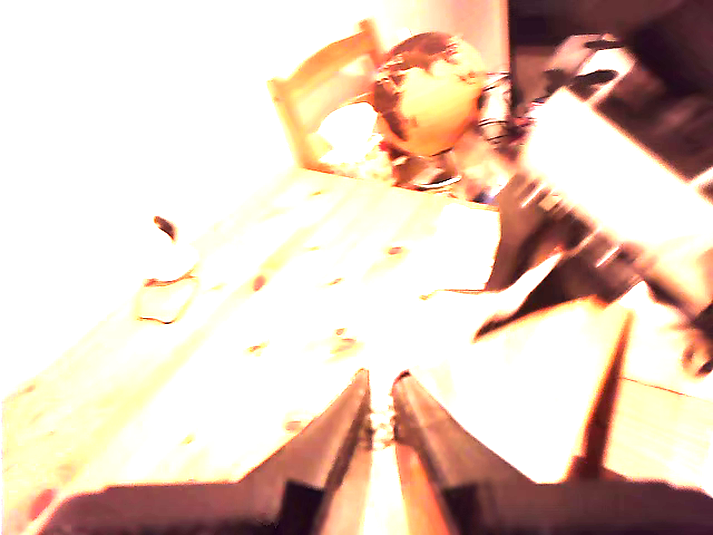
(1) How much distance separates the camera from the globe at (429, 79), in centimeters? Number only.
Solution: 98.1
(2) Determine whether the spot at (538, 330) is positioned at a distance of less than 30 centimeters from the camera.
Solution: no
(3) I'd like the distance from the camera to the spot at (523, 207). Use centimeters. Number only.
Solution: 25.0
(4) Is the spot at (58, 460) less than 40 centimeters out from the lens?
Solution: no
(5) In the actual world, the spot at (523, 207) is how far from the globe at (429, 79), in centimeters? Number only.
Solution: 81.1
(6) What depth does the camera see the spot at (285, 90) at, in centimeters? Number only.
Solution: 104.1
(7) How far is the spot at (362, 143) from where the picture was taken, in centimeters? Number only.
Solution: 109.5
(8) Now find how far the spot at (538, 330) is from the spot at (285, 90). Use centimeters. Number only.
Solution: 71.5
